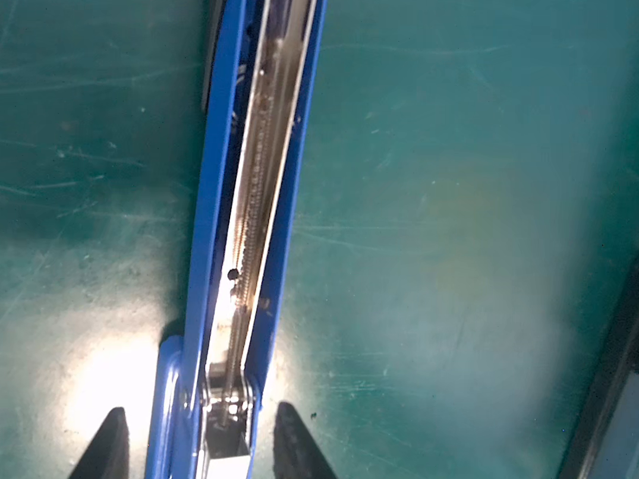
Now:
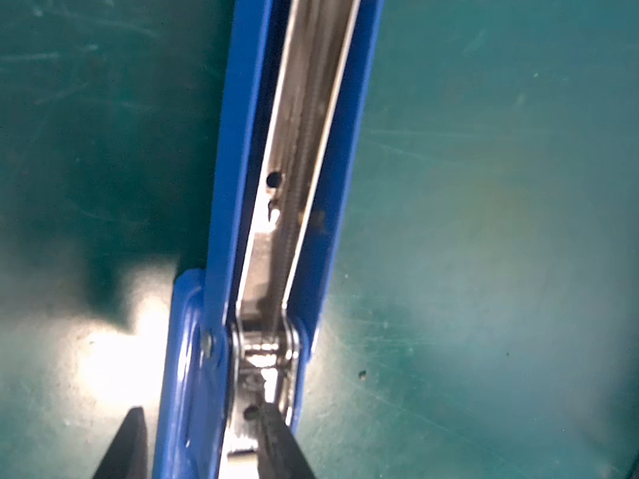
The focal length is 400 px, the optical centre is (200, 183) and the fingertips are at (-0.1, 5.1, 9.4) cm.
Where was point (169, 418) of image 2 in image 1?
[155, 457]
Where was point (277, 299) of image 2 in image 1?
[236, 362]
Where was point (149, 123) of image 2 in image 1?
[141, 228]
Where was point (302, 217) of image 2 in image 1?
[252, 303]
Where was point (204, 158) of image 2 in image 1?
[183, 251]
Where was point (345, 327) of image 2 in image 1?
[297, 377]
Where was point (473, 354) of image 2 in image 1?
[405, 397]
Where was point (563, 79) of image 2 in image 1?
[456, 184]
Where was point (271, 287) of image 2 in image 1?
[231, 353]
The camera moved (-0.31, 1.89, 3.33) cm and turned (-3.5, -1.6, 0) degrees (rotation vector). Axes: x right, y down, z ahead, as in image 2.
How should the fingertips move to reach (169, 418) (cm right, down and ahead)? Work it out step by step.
Same point in image 1: (155, 457)
Lens distortion: small
With the camera's turn undone = (155, 457) rotated by (3.5, 1.6, 0) degrees = (168, 422)
Parallax in y = 422 - 418 = 4 px, too small to triangulate
Depth by eye ~ 11.0 cm
Right of the camera ~ -0.8 cm
Down from the camera ~ 6.0 cm
Offset = (right, down, depth) - fingertips = (-0.8, 6.0, 11.0) - (-0.1, 5.1, 9.4) = (-0.7, 0.9, 1.6) cm
Between the fingers? maybe
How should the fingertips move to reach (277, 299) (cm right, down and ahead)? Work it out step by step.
Same point in image 1: (236, 362)
Lens distortion: small, but non-square pixels can throw off triangulation
Depth by eye ~ 9.6 cm
Right of the camera ~ 1.9 cm
Down from the camera ~ 2.6 cm
Offset = (right, down, depth) - fingertips = (1.9, 2.6, 9.6) - (-0.1, 5.1, 9.4) = (2.0, -2.5, 0.2) cm
Between the fingers? no
